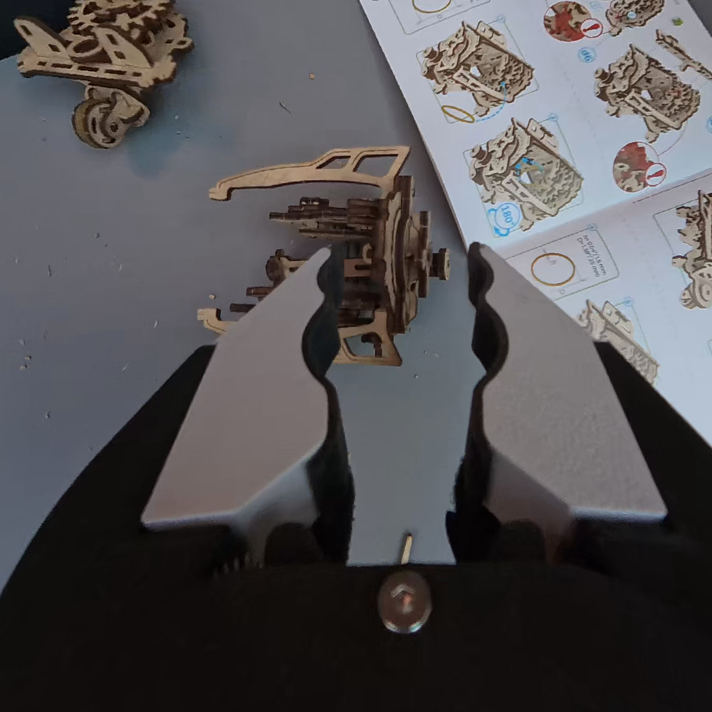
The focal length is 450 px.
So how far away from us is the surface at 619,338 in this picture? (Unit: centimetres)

Approx. 18.4 centimetres.

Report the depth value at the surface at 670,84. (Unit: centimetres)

Approx. 16.9 centimetres.

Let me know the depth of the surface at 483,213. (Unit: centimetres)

Approx. 18.6 centimetres.

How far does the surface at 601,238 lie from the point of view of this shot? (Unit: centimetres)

Approx. 18.3 centimetres.

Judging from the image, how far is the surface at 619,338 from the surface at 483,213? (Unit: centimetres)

Approx. 8.1 centimetres.

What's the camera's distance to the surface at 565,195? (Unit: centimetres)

Approx. 18.3 centimetres.

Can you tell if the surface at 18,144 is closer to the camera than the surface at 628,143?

No.

